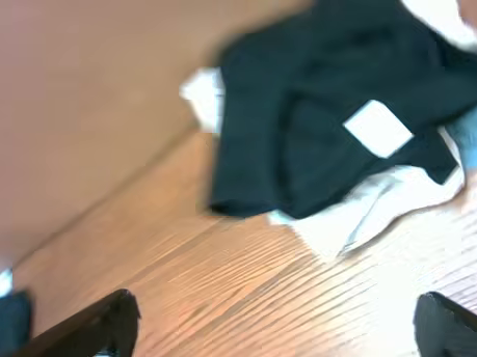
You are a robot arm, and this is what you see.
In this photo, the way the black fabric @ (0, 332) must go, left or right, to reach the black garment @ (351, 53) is right.
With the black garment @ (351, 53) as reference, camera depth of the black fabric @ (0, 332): farther.
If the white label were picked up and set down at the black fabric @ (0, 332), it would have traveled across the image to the left.
